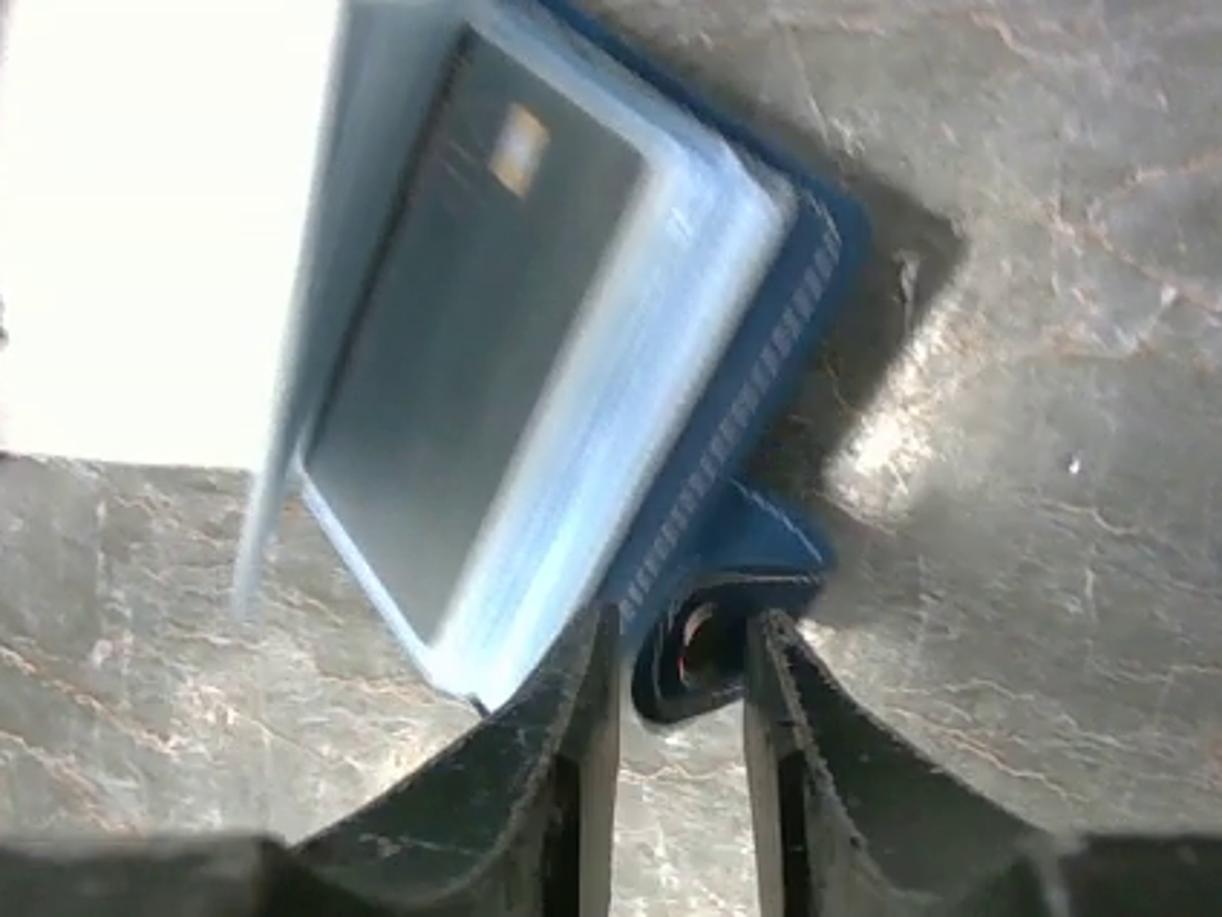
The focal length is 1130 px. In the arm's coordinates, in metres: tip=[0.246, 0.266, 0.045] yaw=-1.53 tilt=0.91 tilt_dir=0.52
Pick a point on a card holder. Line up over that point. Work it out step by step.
Card holder: pixel (710, 555)
Spot straight below the gripper: (766, 599)
Gap right in the image ~ -0.006 m
Gap up in the image ~ 0.007 m
Image right, in the arm's axes = (cos(yaw), sin(yaw)) = (cos(-1.53), sin(-1.53)) = (0.041, -0.999)
Image up, in the arm's axes = (-sin(yaw), cos(yaw)) = (0.999, 0.041)
Move = gap right * image right + gap up * image up = -0.006 * (0.041, -0.999) + 0.007 * (0.999, 0.041) = (0.007, 0.006) m
Goal = tip + move = (0.246, 0.266) + (0.007, 0.006) = (0.253, 0.272) m
Length of the move = sqrt(0.007**2 + 0.006**2) = 0.009 m
Lined up to begin with (within 0.02 m)? 0.009 < 0.02, so yes
